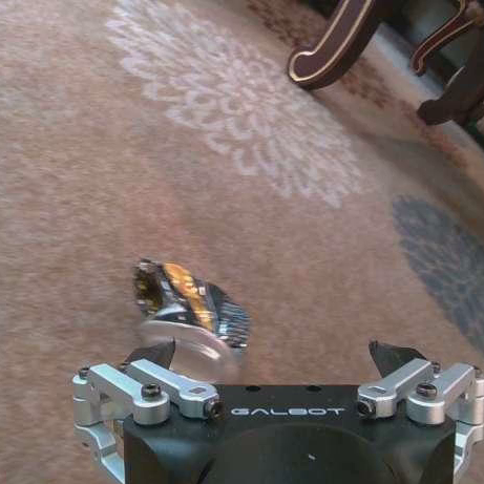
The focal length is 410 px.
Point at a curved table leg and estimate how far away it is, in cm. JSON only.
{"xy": [337, 54], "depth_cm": 73.5}
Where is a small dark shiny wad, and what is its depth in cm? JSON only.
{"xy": [190, 304], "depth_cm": 25.6}
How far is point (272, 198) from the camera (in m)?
0.48
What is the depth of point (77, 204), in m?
0.31
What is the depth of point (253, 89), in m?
0.66
